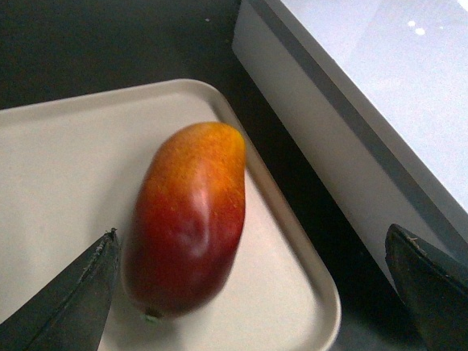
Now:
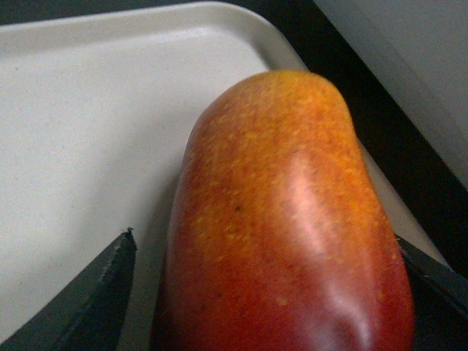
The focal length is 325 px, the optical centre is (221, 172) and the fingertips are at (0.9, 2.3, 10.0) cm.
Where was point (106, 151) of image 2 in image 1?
[116, 165]
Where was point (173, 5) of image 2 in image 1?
[161, 82]
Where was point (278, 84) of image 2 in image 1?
[198, 128]
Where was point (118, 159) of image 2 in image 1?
[124, 168]
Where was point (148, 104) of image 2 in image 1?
[141, 139]
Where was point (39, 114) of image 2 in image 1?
[76, 148]
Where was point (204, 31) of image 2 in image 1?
[179, 96]
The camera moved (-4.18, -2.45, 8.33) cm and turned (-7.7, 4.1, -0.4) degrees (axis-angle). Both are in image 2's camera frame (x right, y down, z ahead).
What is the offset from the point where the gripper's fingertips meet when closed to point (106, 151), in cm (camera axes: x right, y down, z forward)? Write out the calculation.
Same point in image 1: (116, 165)
Lens distortion: small
Without the rotation = (116, 165) rotated by (7.7, -4.1, 0.4) degrees = (88, 119)
Parallax in y = 119 - 151 = -32 px
Pixels from centre = 119 - 172 = -53 px
Depth = (focal length · move down - pixels from centre · move ahead) / parallax = (325 · (-2.45) - (-53) · 8.33) / (-32) = (-796.25 - (-441.49)) / (-32) = -354.76 / (-32) = 11.1 cm
Right of the camera = (x - centre x) · depth / focal length = (106 - 221) · 11.1 / 325 = -3.9 cm
Down from the camera = (y - centre y) · depth / focal length = (151 - 172) · 11.1 / 325 = -0.7 cm
From the fingertips = (right, down, depth) - fingertips = (-3.9, -0.7, 11.1) - (0.9, 2.3, 10.0) = (-4.8, -3.0, 1.1) cm
If I closed now, would that point be between the fingertips? no
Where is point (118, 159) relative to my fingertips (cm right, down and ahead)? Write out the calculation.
Same point in image 1: (124, 168)
Lens distortion: small
Without the rotation = (124, 168) rotated by (7.7, -4.1, 0.4) degrees = (97, 123)
Parallax in y = 123 - 159 = -36 px
Pixels from centre = 123 - 172 = -49 px
Depth = (focal length · move down - pixels from centre · move ahead) / parallax = (325 · (-2.45) - (-49) · 8.33) / (-36) = (-796.25 - (-408.17)) / (-36) = -388.08 / (-36) = 10.8 cm
Right of the camera = (x - centre x) · depth / focal length = (118 - 221) · 10.8 / 325 = -3.4 cm
Down from the camera = (y - centre y) · depth / focal length = (159 - 172) · 10.8 / 325 = -0.4 cm
From the fingertips = (right, down, depth) - fingertips = (-3.4, -0.4, 10.8) - (0.9, 2.3, 10.0) = (-4.3, -2.7, 0.8) cm
If I closed now, would that point be between the fingertips? no
